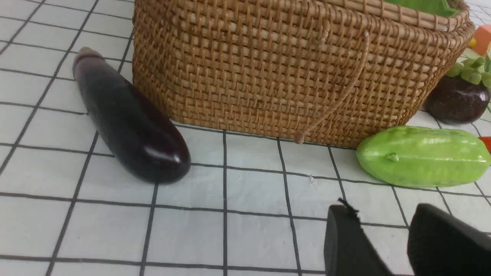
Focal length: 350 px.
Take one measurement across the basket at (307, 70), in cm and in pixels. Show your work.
True span: about 24.7 cm
Edges: (133, 73), (443, 73)
Apparent span = 443 - 133 = 310 px
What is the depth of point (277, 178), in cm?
26.9
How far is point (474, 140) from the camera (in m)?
0.288
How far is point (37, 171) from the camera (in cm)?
22.3
